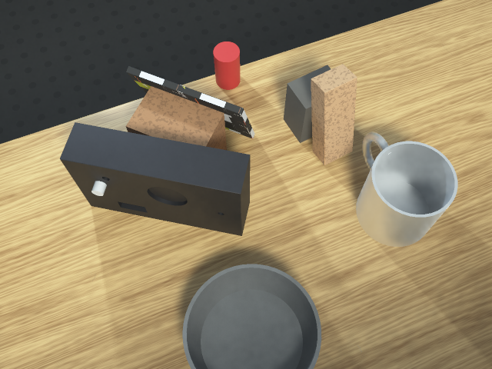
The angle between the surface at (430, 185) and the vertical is 0°.
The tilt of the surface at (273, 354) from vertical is 90°.
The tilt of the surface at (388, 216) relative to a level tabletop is 90°.
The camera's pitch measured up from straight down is 26°.
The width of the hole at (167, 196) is 4.3cm.
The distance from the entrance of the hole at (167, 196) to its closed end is 0.4cm.
